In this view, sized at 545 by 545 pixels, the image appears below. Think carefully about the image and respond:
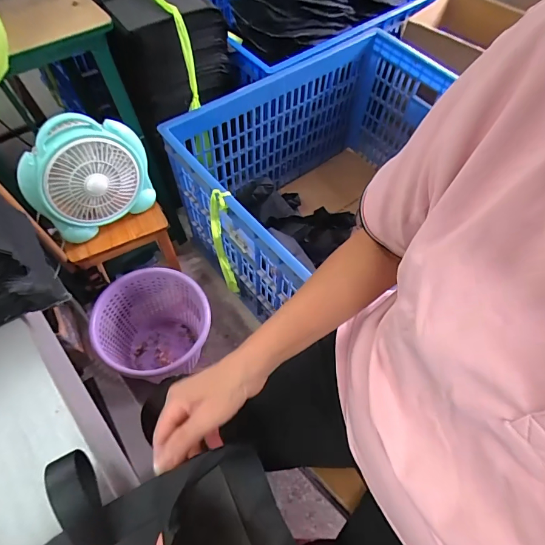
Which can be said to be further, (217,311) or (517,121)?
(217,311)

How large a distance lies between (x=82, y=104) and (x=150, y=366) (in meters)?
0.958

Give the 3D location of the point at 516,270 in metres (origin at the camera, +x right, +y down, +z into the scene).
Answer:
(0.131, -0.001, 0.206)

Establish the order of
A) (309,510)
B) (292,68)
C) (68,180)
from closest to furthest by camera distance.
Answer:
(68,180)
(309,510)
(292,68)

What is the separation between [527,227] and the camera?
199 millimetres

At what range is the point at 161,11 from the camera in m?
0.921

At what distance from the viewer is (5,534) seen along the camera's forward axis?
0.333 metres

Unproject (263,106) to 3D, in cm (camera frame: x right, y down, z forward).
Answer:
(-2.5, -47.9, 110.8)

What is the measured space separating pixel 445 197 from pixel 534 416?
131 mm

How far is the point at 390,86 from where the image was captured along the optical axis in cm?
126.0

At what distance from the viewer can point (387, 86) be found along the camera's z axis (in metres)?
1.273

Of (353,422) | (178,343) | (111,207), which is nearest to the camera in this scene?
(353,422)

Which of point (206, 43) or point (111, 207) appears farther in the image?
point (206, 43)

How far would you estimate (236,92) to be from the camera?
1006 mm

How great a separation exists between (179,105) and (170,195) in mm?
295

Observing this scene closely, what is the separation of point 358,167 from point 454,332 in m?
1.329

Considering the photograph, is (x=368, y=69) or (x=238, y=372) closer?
(x=238, y=372)

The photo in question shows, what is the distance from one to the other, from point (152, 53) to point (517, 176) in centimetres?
98.3

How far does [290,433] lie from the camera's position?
0.497 metres

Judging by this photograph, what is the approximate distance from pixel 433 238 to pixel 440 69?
1.123m

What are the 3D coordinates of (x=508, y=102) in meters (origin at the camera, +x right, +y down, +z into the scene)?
(0.123, -0.089, 0.200)

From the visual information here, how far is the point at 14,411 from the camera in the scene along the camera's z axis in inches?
15.23

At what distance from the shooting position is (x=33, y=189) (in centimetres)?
71.6
